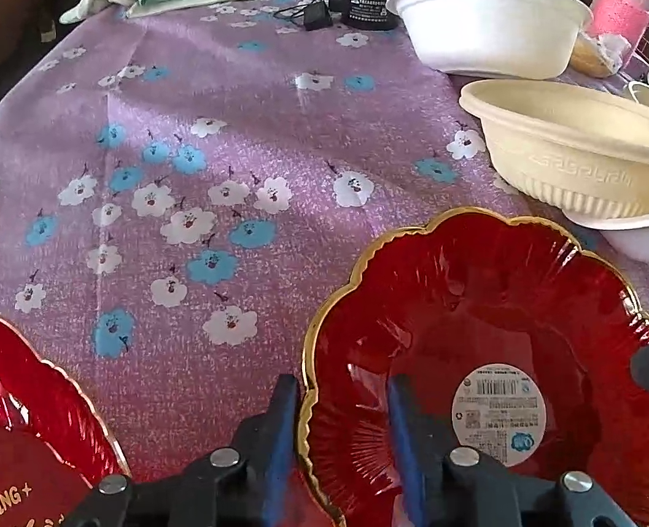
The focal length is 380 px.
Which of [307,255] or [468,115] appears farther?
[468,115]

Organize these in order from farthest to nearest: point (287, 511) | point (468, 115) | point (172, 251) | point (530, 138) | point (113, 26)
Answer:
point (113, 26)
point (468, 115)
point (172, 251)
point (530, 138)
point (287, 511)

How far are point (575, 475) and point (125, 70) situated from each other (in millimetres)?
379

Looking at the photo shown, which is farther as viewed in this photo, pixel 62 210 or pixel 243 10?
pixel 243 10

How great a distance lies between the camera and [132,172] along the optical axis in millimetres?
198

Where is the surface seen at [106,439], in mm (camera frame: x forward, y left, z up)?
(81, 59, -46)

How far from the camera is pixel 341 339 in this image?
0.129 metres

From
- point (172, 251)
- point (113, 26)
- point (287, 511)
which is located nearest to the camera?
point (287, 511)

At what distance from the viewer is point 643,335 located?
0.122m

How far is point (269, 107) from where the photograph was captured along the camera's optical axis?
0.749ft

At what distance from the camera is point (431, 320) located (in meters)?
0.150

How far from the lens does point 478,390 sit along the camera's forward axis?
0.137 metres

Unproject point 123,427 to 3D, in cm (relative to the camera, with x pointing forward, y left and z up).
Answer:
(12.4, 8.1, -6.3)

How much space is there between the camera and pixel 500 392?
0.446 feet

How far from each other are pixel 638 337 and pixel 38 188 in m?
0.344

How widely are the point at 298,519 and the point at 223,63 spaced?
302mm

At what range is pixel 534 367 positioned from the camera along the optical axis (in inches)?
5.52

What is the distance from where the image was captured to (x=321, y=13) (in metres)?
0.301

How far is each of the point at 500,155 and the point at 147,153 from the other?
0.656 ft

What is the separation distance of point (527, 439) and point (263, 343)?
115 mm

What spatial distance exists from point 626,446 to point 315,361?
139 millimetres

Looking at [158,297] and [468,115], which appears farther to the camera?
[468,115]

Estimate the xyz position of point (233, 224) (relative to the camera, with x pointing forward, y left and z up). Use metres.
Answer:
(0.179, 0.044, 0.019)
